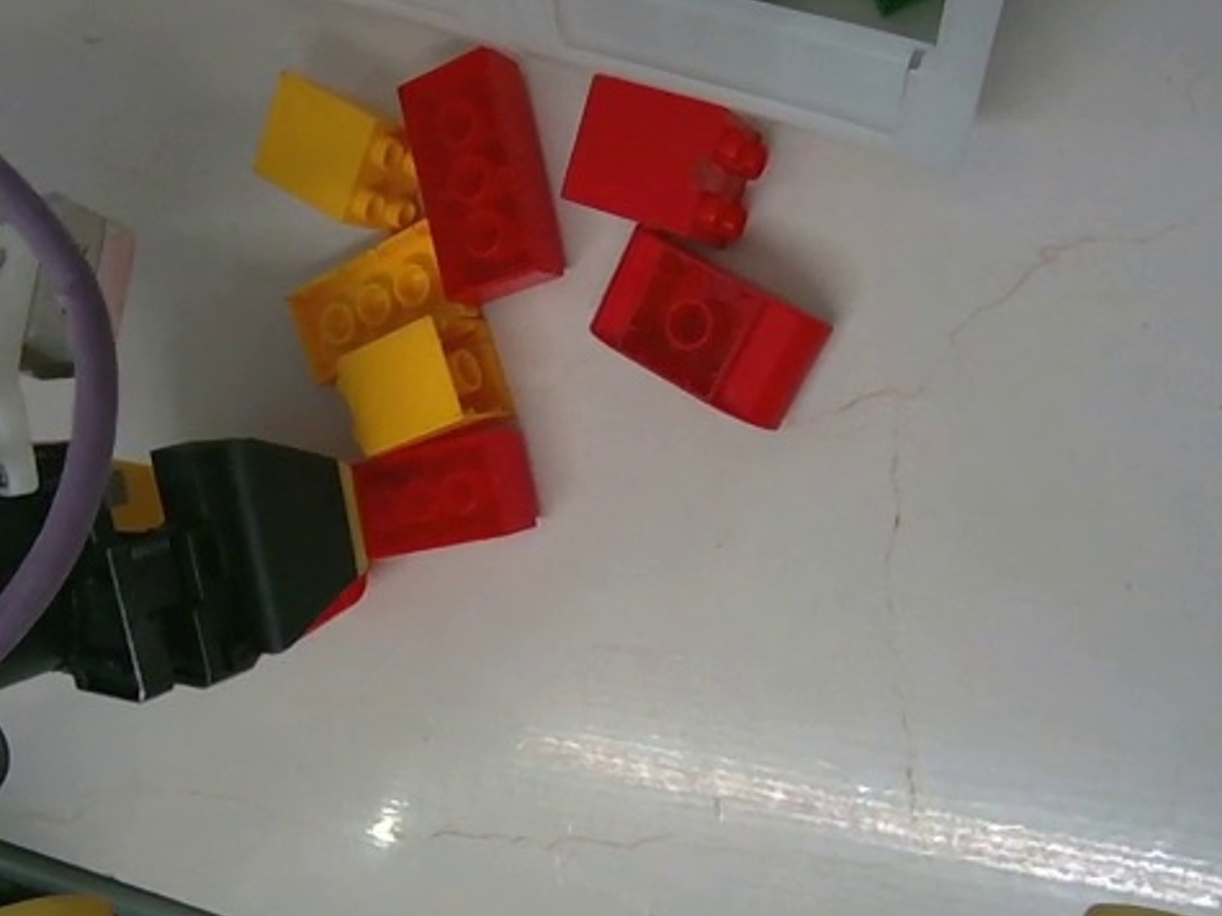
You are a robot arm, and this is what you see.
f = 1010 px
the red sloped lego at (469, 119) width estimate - 1.5 inches
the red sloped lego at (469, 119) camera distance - 11.3 inches
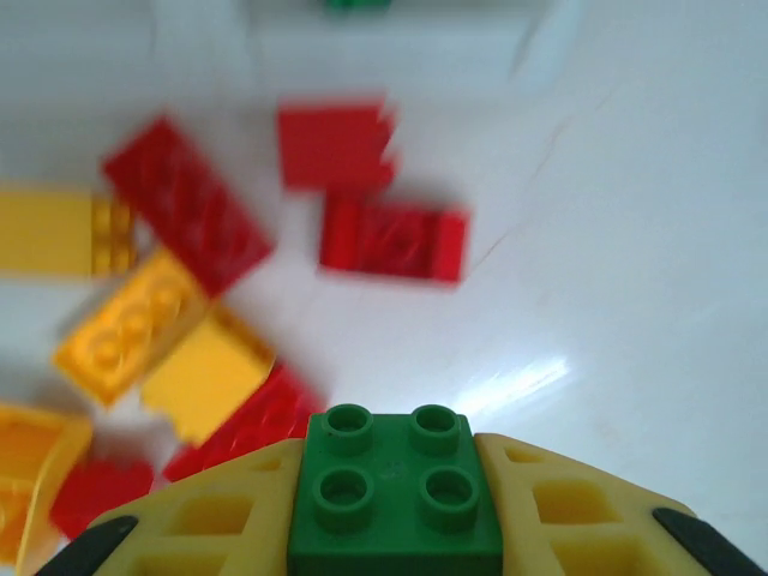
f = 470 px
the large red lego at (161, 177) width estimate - 1.2 inches
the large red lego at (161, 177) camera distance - 6.8 inches
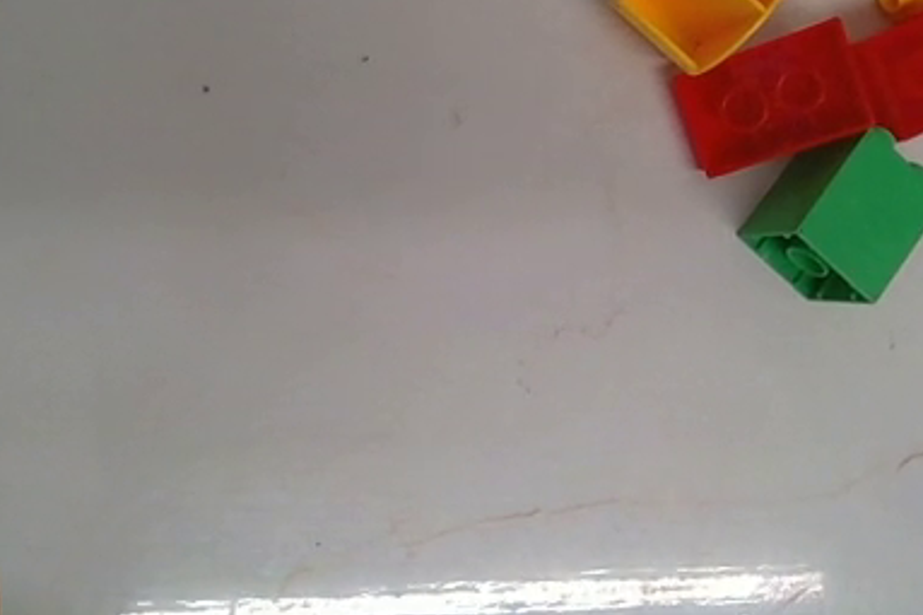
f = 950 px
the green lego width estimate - 1.6 inches
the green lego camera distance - 10.2 inches
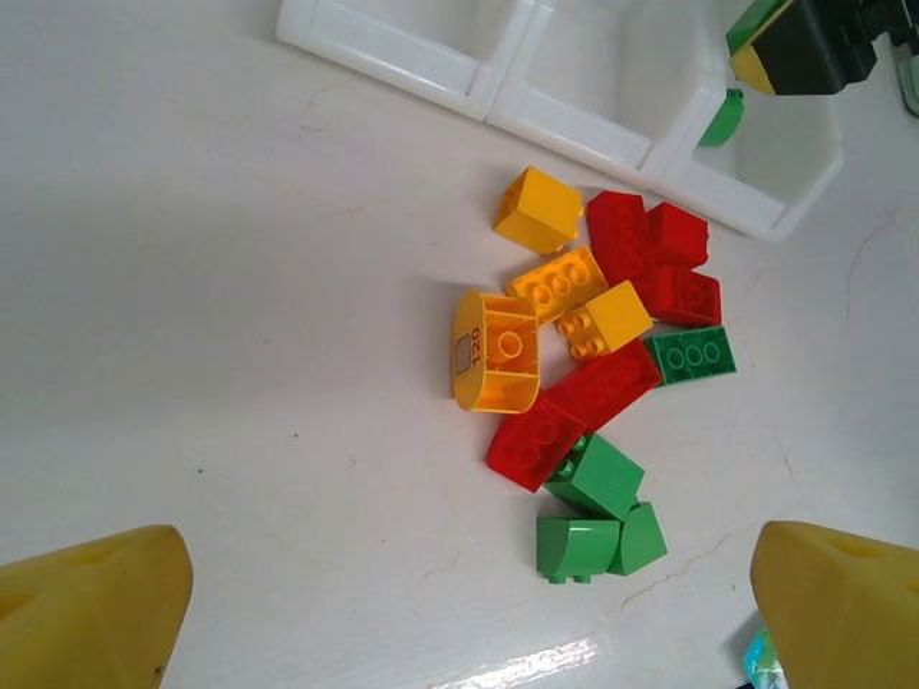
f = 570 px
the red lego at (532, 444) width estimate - 1.5 inches
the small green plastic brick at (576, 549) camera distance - 11.2 inches
